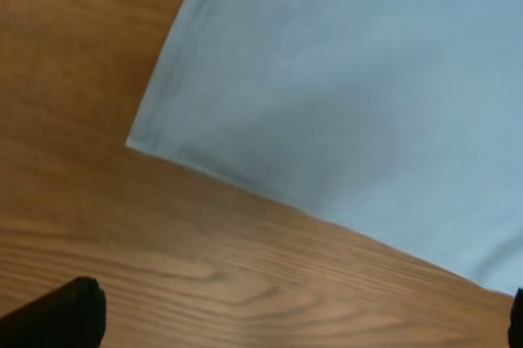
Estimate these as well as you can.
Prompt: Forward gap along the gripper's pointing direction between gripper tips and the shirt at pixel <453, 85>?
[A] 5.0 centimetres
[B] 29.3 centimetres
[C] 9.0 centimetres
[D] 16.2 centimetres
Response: [D] 16.2 centimetres

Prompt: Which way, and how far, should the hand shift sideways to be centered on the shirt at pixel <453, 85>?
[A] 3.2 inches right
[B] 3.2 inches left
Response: [A] 3.2 inches right

